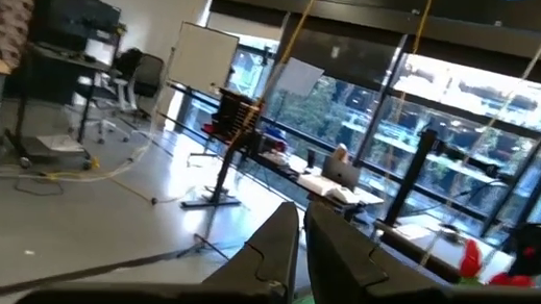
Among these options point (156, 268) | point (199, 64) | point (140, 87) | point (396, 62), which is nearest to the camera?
point (156, 268)

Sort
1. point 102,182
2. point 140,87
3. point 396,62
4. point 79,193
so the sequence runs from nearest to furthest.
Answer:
point 79,193 → point 102,182 → point 396,62 → point 140,87

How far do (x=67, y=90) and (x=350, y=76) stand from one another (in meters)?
2.989

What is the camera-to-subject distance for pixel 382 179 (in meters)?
3.457

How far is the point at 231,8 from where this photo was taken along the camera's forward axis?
176.26 inches

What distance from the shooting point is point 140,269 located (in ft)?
6.758

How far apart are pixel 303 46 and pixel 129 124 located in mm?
2577

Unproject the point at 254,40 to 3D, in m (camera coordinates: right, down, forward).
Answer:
(-0.192, -1.388, 4.205)

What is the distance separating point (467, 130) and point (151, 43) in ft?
12.828

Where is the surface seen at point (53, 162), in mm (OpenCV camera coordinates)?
(-1924, 98, 2984)

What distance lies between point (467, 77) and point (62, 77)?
391.5 centimetres

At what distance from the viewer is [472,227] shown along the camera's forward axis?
9.740ft

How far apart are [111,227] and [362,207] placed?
1783mm

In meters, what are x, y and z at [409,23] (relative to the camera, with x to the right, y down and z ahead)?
(1.345, -1.247, 3.267)

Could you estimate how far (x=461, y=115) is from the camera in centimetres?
307.2

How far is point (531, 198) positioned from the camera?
2.841 m

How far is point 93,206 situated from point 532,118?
361.0cm

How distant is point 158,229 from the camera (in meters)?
2.558

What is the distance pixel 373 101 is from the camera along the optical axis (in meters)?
3.511

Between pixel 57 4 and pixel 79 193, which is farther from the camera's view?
pixel 57 4

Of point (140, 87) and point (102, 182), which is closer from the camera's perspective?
point (102, 182)

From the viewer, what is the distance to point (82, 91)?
360.6cm

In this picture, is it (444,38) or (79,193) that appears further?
(444,38)
